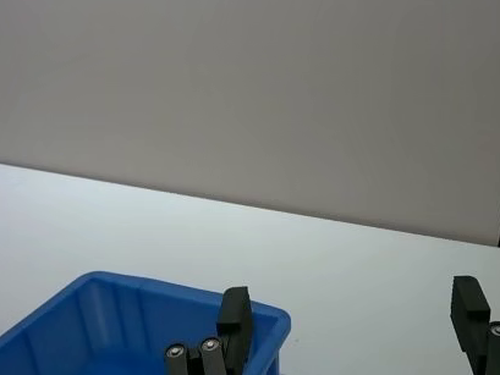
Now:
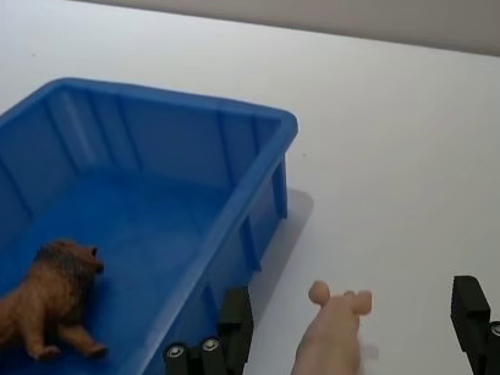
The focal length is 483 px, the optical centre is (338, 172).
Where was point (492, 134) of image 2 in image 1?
hidden
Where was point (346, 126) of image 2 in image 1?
[336, 311]
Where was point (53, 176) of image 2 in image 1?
[71, 360]
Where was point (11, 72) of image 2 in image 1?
[41, 250]
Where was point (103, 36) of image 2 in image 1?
[126, 217]
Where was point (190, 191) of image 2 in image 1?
out of view
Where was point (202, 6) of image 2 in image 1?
[215, 191]
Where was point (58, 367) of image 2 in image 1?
out of view
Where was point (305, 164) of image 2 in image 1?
[297, 349]
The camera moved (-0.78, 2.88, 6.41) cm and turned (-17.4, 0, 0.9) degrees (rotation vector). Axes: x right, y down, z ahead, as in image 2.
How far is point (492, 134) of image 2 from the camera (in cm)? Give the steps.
Same point in image 1: hidden, so can't triangulate
Estimated depth ~ 40.0 cm
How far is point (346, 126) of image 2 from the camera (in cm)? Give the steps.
Same point in image 1: (336, 311)
Lens distortion: small
Without the rotation = (336, 311) rotated by (17.4, 0, -0.9) degrees = (337, 161)
Shift in y = 161 - 126 = 35 px
Pixels from centre = 161 - 172 = -11 px
Depth = (focal length * move down - pixels from centre * move ahead) / shift = (483 * 2.88 - (-11) * 6.41) / 35 = (1391.04 - (-70.51)) / 35 = 1461.55 / 35 = 41.8 cm
